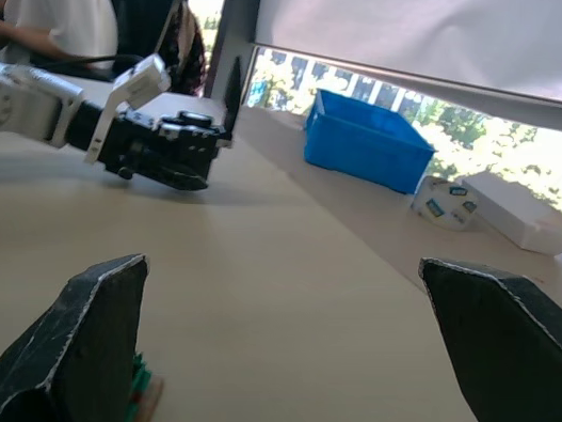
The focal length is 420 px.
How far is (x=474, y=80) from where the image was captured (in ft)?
3.359

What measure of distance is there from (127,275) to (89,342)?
22mm

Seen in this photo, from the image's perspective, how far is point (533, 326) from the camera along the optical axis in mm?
68

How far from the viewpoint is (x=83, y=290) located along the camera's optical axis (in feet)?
0.234

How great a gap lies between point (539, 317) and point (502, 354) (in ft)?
0.033

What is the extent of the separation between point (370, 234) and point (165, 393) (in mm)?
314

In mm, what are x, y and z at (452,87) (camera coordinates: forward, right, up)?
(1068, 422, 304)

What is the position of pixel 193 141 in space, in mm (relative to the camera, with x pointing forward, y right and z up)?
(400, -83, 65)

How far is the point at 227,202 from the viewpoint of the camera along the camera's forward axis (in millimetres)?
438

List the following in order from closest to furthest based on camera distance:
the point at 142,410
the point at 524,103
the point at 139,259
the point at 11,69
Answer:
the point at 139,259, the point at 142,410, the point at 11,69, the point at 524,103

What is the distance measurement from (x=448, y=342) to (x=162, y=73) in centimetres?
35.9

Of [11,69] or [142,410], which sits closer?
[142,410]

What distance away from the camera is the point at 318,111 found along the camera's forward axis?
63.2cm

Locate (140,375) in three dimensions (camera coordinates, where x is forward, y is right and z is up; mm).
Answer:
(213, -73, -85)

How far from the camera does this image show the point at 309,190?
0.550 meters

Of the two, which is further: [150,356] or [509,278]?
[150,356]

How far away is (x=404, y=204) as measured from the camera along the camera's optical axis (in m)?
0.622

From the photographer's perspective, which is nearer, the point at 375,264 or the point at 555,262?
the point at 375,264

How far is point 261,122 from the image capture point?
81.3 cm

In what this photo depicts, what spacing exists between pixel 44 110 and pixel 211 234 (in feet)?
0.598

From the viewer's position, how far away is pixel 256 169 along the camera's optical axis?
0.566m

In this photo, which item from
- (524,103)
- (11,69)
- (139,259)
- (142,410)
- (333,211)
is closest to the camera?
(139,259)

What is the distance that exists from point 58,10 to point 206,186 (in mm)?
939
